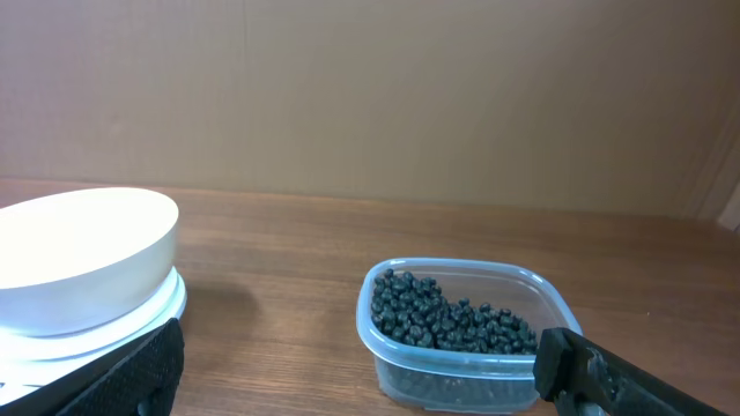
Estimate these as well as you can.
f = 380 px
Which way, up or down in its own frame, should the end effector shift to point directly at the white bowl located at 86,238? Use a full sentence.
For pointing at the white bowl located at 86,238, the required vertical shift in the gripper frame is down.
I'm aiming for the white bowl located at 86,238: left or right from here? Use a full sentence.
The white bowl located at 86,238 is positioned to the gripper's left.
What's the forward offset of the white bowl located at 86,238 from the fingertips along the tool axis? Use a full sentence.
To be level with the white bowl located at 86,238, the gripper must still advance 10.0 inches.
